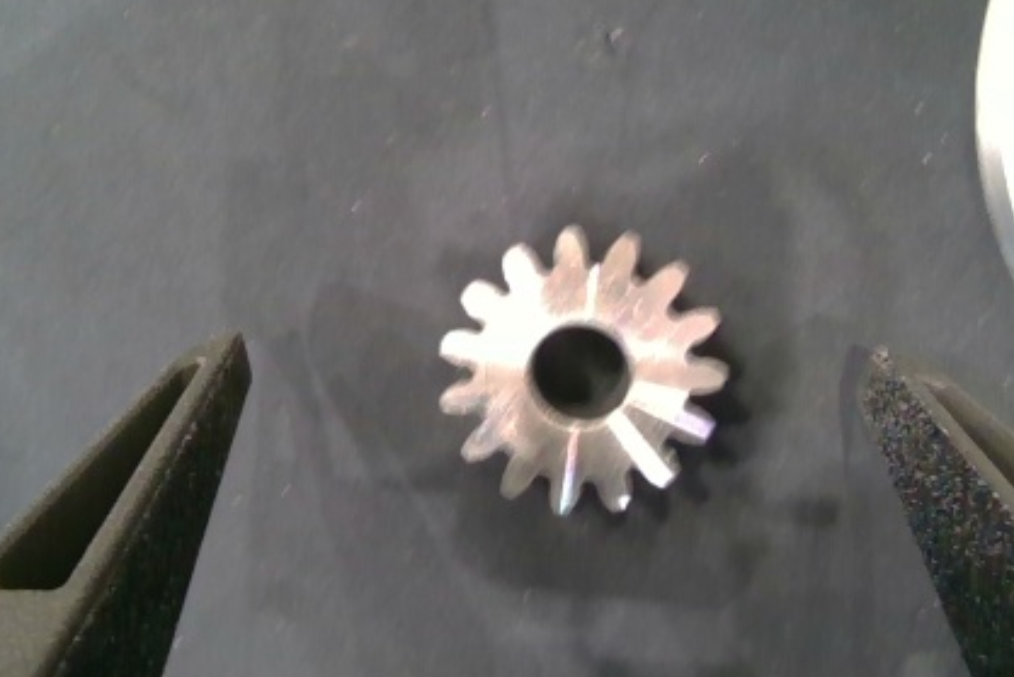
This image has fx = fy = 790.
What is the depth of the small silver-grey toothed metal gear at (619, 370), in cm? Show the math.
True size ≈ 3.8 cm
Opposite edges: (471, 370), (726, 370)
Size in pixels = 726 - 471 = 255 px
Distance from the camera = focal length * true size / size in pixels = 790 * 3.8 / 255 = 11.8 cm
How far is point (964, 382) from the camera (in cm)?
13.6
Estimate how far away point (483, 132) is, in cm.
13.7
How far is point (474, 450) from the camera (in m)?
0.121
